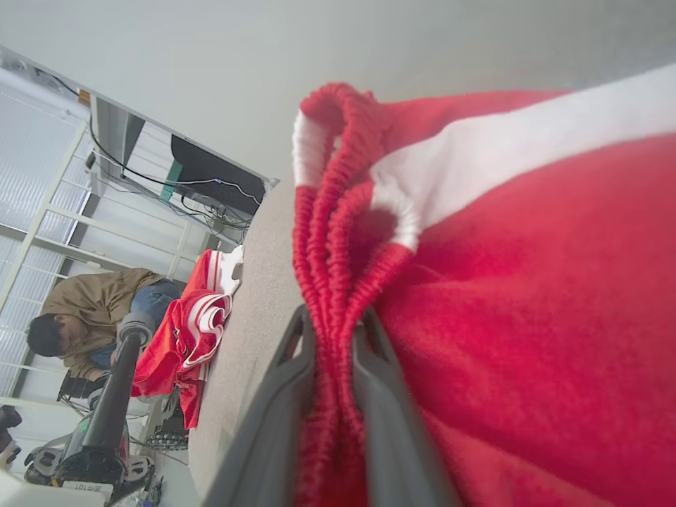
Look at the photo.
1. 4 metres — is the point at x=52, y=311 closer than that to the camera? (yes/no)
Yes.
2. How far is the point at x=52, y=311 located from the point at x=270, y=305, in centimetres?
I'd say 230.4 centimetres.
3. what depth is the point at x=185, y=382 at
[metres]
Roughly 0.492 metres from the viewpoint.
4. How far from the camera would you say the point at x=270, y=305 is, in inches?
The depth is 14.2 inches.
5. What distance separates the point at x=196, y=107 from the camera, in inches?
About 35.1 inches from the camera.
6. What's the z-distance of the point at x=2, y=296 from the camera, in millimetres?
Roughly 2252 millimetres.
